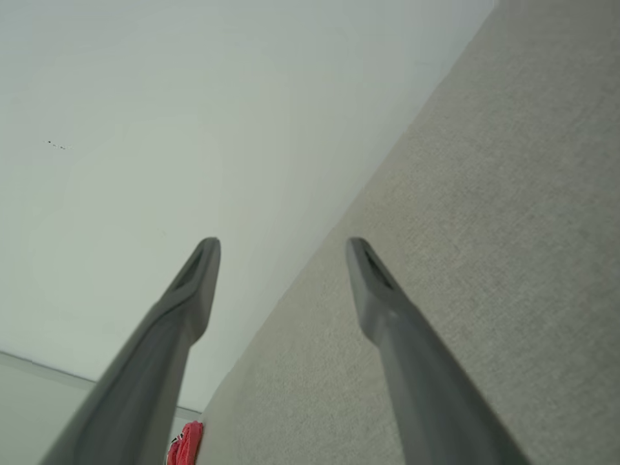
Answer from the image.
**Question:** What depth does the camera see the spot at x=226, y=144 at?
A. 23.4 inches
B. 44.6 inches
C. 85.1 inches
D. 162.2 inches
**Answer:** A. 23.4 inches

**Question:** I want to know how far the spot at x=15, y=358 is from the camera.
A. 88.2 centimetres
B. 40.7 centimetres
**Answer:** A. 88.2 centimetres

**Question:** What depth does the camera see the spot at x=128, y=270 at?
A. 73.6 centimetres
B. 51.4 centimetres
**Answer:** A. 73.6 centimetres

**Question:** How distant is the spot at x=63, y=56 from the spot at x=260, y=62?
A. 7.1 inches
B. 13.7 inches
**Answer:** B. 13.7 inches

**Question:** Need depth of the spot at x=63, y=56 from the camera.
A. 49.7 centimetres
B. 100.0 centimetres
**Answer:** A. 49.7 centimetres

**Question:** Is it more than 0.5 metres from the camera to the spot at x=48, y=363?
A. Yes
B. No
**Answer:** A. Yes

